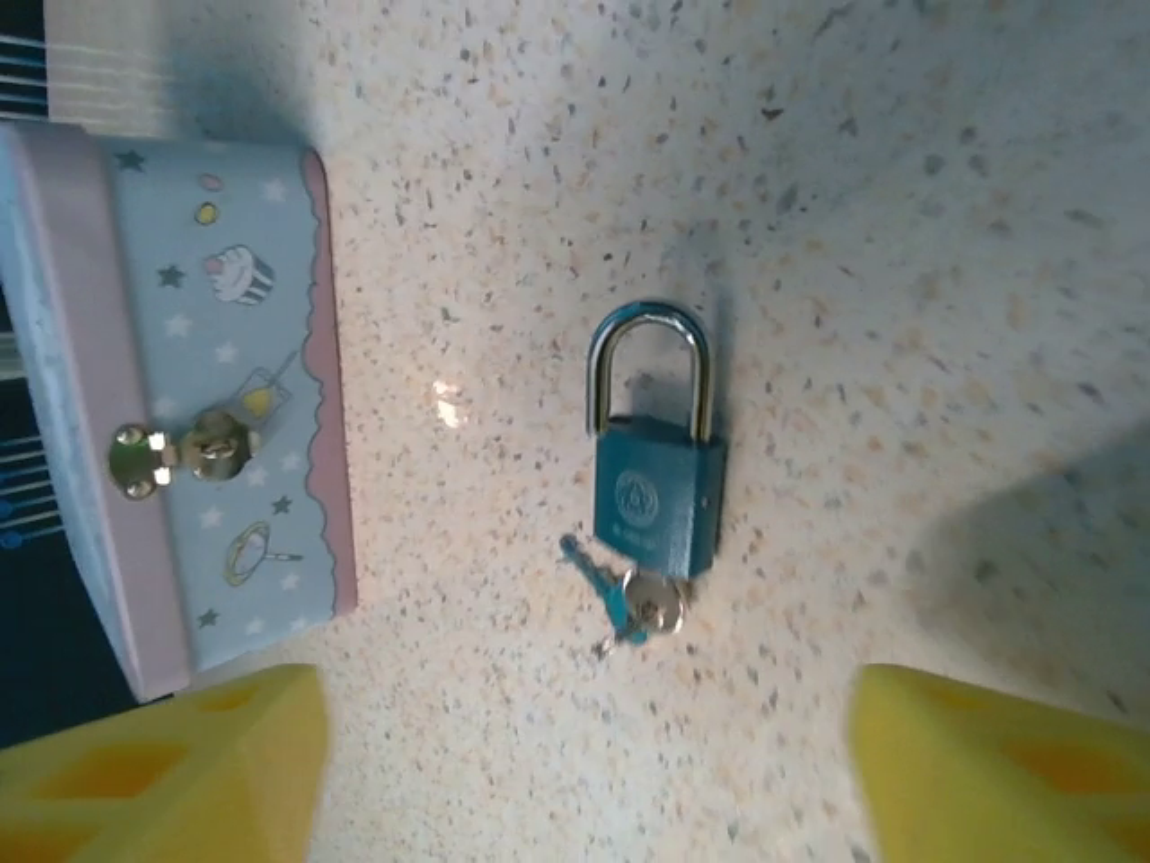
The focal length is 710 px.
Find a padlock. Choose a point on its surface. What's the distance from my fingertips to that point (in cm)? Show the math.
Where the fingertips would meet: at (588, 700), depth ≈ 9.3 cm
Padlock: at (660, 468), depth ≈ 12.0 cm
Forward = object depth - fingertip depth = 12.0 - 9.3 = 2.7 cm
Right of the fingertips ≈ 1.3 cm
Down from the fingertips ≈ -3.0 cm
Distance = sqrt(forward^2 + right^2 + down^2) = sqrt(2.7^2 + 1.3^2 + (-3.0)^2) = 4.2 cm
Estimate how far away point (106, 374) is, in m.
0.188
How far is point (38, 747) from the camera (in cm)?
7.0
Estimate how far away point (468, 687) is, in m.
0.214
